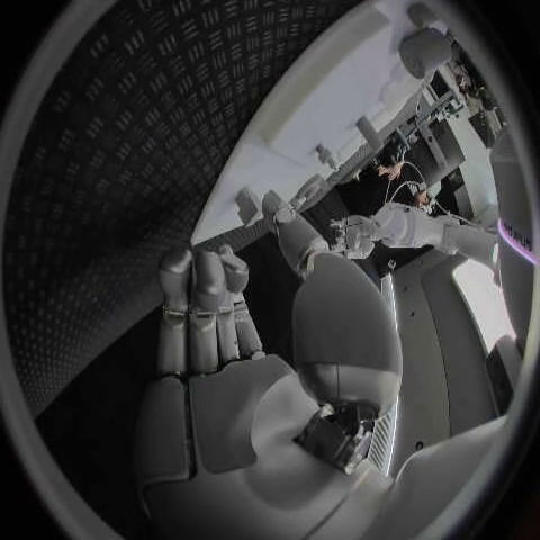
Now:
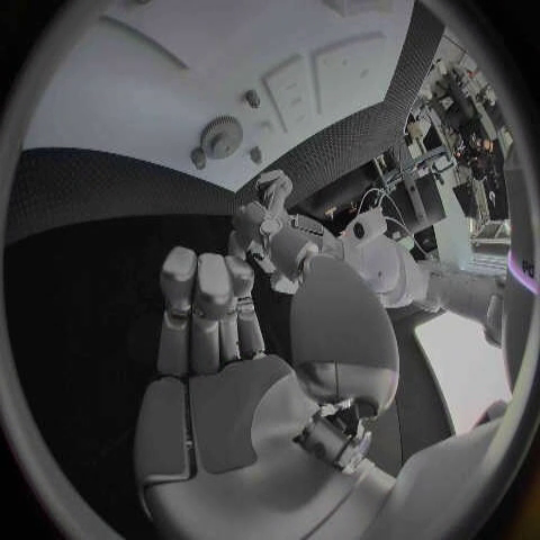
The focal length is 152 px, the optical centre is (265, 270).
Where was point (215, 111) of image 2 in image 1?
[309, 177]
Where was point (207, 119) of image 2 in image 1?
[303, 183]
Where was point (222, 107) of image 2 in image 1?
[313, 174]
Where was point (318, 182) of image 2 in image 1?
[351, 167]
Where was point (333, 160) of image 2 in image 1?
[363, 152]
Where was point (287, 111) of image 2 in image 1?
[344, 156]
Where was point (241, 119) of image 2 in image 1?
[319, 173]
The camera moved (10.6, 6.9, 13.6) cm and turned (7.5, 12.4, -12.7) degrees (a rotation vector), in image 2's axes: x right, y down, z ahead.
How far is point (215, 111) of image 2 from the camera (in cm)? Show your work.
In image 1: (309, 177)
Lens distortion: too large to triangulate
Depth by eye ≈ 14.0 cm
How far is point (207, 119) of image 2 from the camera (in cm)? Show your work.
In image 1: (303, 183)
Lens distortion: too large to triangulate
Depth by eye ≈ 14.5 cm
